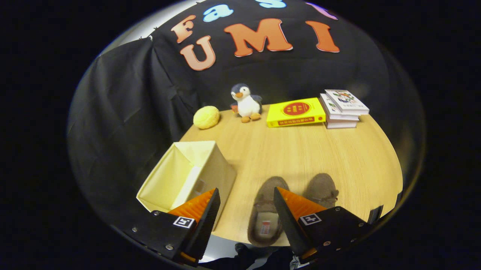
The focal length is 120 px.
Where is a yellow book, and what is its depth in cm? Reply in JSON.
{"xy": [295, 112], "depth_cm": 51.2}
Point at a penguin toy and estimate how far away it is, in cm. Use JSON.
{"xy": [246, 102], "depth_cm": 63.1}
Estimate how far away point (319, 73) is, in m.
0.521
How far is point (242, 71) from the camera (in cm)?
70.9
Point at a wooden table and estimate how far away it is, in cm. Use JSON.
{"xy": [319, 157], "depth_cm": 35.8}
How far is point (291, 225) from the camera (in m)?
0.064
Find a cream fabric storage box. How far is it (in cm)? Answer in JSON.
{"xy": [187, 176], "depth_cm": 44.2}
